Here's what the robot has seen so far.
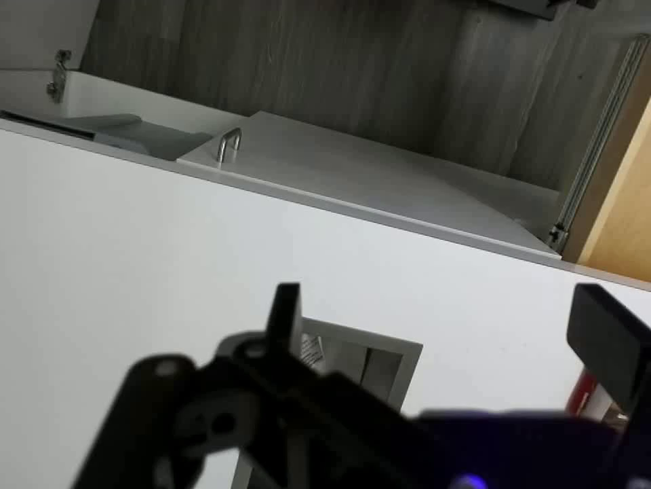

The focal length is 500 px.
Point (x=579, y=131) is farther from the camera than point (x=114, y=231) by 31.4 inches.
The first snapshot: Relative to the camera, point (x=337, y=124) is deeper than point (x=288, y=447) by 46.8 inches.
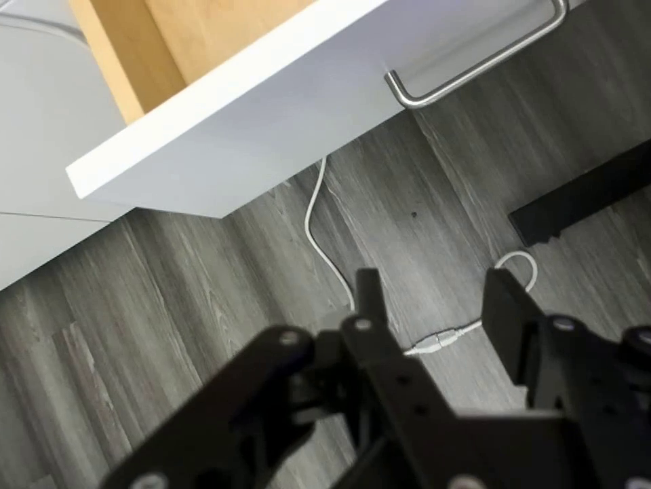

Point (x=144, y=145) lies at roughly 9.8 inches from the camera.
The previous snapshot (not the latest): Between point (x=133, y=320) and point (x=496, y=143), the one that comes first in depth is point (x=133, y=320).
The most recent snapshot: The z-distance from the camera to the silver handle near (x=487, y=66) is 11.2 inches.
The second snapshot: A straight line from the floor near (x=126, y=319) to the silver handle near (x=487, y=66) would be 43.7 inches long.
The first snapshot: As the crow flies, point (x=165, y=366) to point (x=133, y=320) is 18.1 inches.
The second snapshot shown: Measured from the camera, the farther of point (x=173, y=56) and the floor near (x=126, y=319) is the floor near (x=126, y=319).
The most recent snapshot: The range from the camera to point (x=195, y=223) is 45.2 inches.
